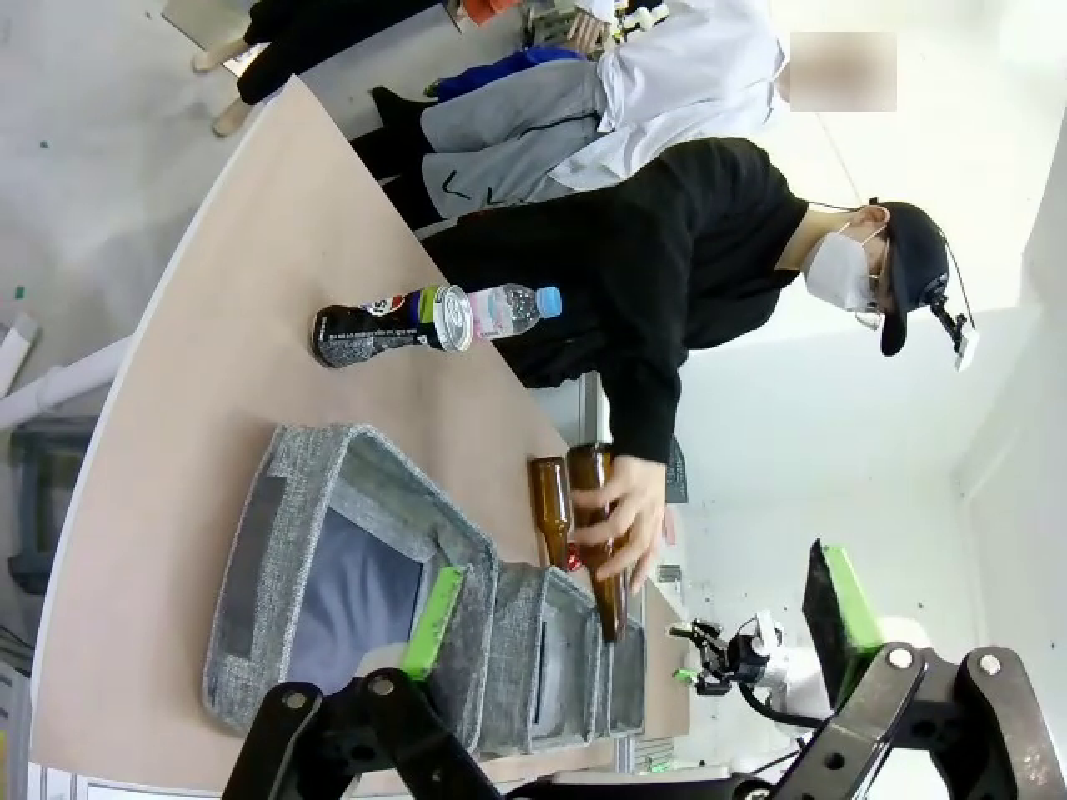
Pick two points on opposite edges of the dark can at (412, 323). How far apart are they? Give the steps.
True span ≈ 13.9 cm
Edges: (312, 337), (473, 315)
Span in pixels = √((473 − 312)² + (337 − 315)²) = 162 px
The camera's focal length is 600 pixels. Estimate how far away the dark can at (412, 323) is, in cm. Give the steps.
Depth = focal length × true span / span in pixels = 600 × 13.9 / 162 = 51.5 cm
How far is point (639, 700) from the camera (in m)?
1.11
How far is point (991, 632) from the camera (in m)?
2.76
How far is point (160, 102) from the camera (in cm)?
115.0
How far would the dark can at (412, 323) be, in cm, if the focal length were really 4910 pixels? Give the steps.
Depth = focal length × true span / span in pixels = 4910 × 13.9 / 162 = 421.3 cm
